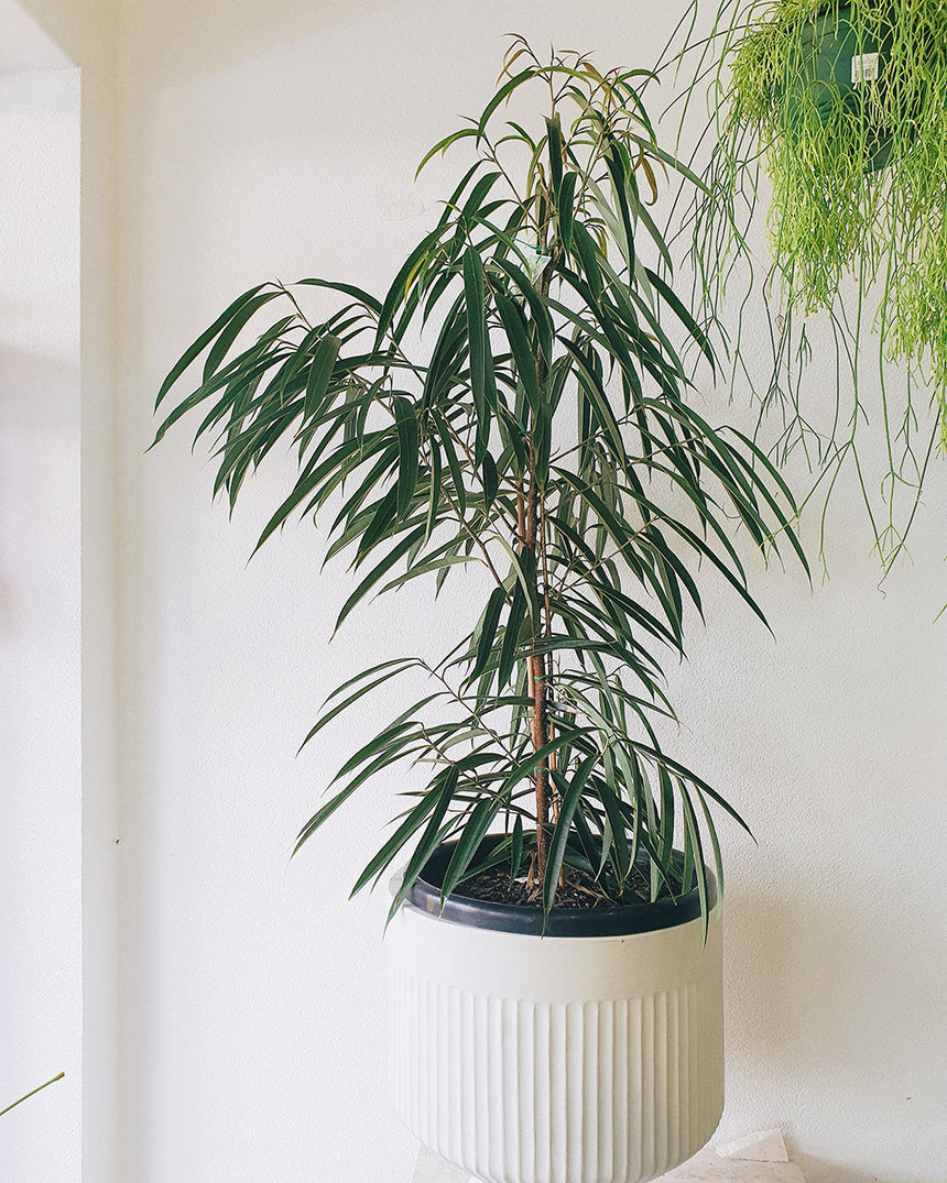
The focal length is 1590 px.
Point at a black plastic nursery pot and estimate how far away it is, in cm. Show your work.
Pixel: (556, 916)
Endpoints: (407, 897), (713, 906)
Size in pixels = √((713 − 407)² + (906 − 897)²) = 306 px
True size ≈ 29.8 cm
Depth = focal length × true size ÷ size in pixels = 1590 × 29.8 ÷ 306 = 154.8 cm
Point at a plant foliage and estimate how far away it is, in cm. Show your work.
Pixel: (513, 488)
Endpoints: (513, 44), (548, 908)
Size in pixels = √((548 − 513)² + (908 − 44)²) = 865 px
True size ≈ 89.7 cm
Depth = focal length × true size ÷ size in pixels = 1590 × 89.7 ÷ 865 = 164.9 cm
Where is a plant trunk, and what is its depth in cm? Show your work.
Pixel: (539, 689)
Endpoints: (532, 472), (542, 884)
Size in pixels = √((542 − 532)² + (884 − 472)²) = 412 px
True size ≈ 42.6 cm
Depth = focal length × true size ÷ size in pixels = 1590 × 42.6 ÷ 412 = 164.4 cm
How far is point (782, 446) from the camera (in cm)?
192.6
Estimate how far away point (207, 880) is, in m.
2.075
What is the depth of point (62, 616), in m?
2.013
